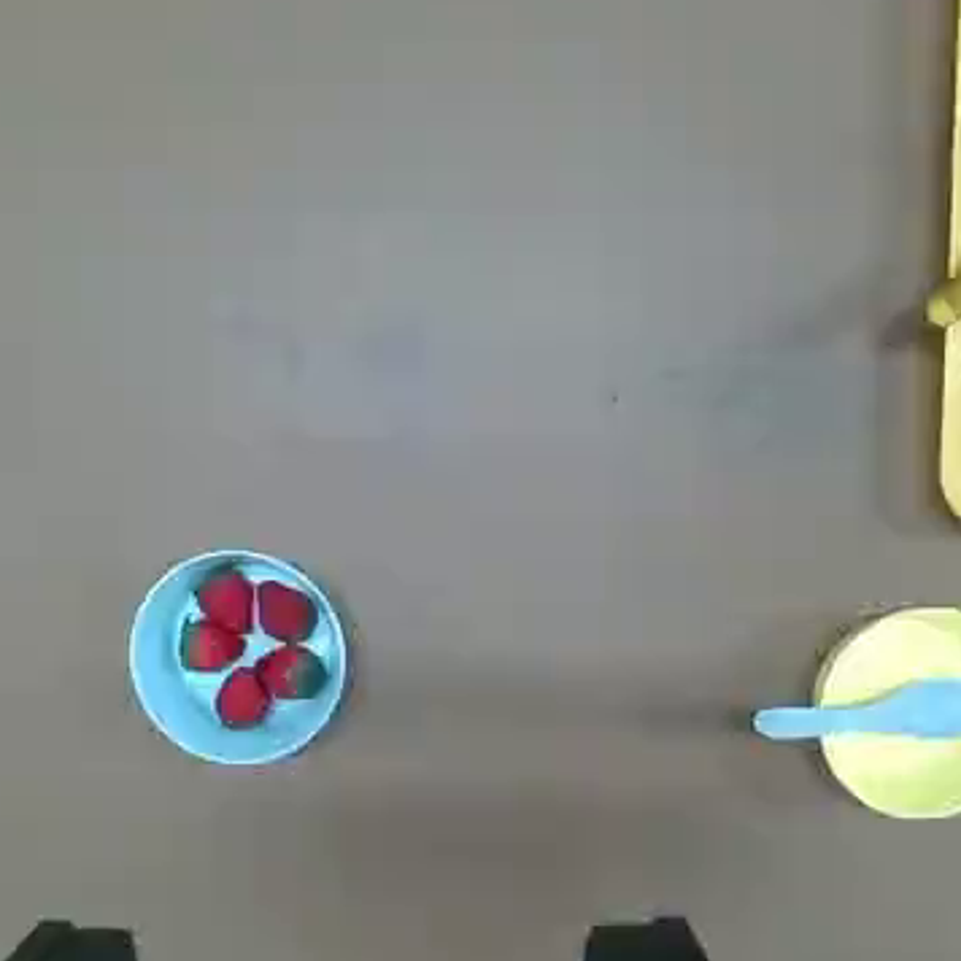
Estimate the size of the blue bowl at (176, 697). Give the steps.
Real size ≈ 11.9 cm
Edge pixels: (130, 658), (344, 658)
Size in pixels = 344 - 130 = 214 px
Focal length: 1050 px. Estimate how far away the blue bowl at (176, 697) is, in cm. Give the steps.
Depth = focal length · real size / size in pixels = 1050 · 11.9 / 214 = 58.4 cm
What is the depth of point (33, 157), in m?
0.589
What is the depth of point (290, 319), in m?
0.597
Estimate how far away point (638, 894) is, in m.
0.638
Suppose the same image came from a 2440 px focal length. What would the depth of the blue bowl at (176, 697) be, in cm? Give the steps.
Depth = focal length · real size / size in pixels = 2440 · 11.9 / 214 = 135.7 cm
